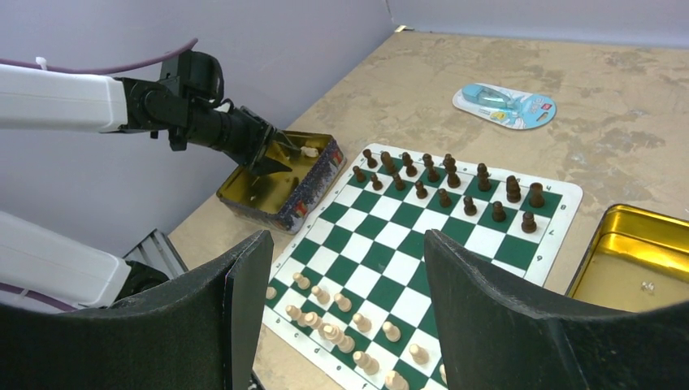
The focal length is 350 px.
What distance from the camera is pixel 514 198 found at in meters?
0.433

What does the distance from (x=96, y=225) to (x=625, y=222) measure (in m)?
0.792

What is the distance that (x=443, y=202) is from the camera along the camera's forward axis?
470 mm

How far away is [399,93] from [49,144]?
1.970ft

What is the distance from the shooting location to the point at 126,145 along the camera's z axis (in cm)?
62.2

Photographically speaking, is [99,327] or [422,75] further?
[422,75]

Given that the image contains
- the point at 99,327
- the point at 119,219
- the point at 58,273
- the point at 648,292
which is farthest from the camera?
the point at 119,219

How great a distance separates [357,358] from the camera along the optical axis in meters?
0.366

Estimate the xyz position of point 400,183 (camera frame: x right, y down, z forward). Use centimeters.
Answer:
(7.2, -2.6, 51.8)

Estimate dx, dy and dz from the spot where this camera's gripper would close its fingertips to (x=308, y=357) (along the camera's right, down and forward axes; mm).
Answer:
(-49, 169, 263)

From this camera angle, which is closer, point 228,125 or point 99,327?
point 99,327

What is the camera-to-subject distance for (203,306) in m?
0.080

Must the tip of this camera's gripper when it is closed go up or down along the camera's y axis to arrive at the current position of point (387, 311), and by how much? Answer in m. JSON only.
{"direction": "down", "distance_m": 0.114}

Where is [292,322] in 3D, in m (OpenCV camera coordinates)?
(-0.076, 0.156, 0.453)

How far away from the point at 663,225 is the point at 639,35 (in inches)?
15.08

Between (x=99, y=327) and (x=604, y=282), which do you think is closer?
(x=99, y=327)

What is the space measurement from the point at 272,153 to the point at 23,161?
0.380 metres

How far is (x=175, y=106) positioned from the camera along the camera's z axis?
430mm

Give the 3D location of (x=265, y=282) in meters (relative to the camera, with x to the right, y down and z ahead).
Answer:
(-0.033, 0.032, 0.137)

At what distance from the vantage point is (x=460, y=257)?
4.20 inches

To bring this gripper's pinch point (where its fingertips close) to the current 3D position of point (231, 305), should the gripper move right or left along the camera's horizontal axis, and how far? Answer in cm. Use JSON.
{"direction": "left", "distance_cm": 3.2}

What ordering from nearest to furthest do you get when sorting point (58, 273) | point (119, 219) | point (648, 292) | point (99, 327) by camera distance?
point (99, 327) → point (648, 292) → point (58, 273) → point (119, 219)

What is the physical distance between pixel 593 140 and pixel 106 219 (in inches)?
31.42

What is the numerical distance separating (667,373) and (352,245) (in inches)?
17.97

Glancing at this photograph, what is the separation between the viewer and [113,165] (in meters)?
0.621

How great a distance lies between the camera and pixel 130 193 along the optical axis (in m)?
0.656

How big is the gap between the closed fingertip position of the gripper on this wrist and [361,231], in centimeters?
35.5
